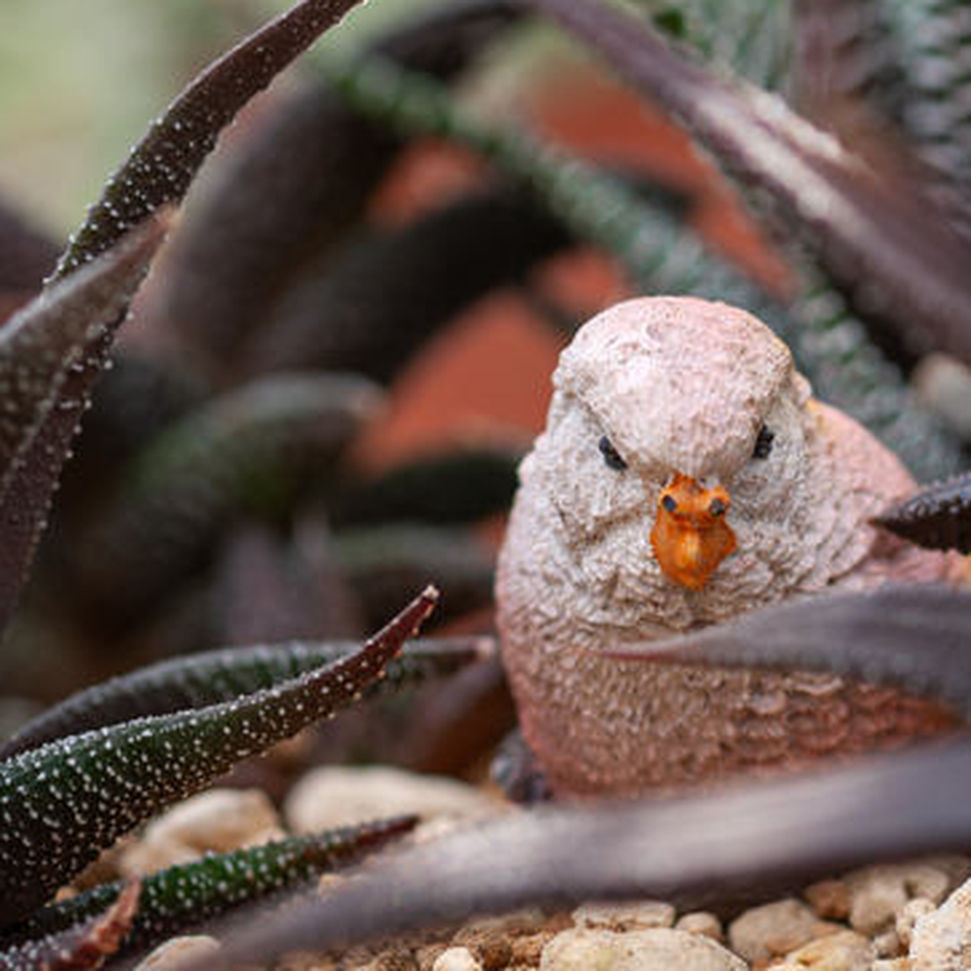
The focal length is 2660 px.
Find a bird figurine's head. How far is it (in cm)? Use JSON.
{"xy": [672, 445], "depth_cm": 18.5}
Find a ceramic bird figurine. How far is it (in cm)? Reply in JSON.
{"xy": [694, 547], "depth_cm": 18.3}
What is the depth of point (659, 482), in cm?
18.8
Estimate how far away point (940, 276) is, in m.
0.14
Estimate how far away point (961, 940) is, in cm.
17.4
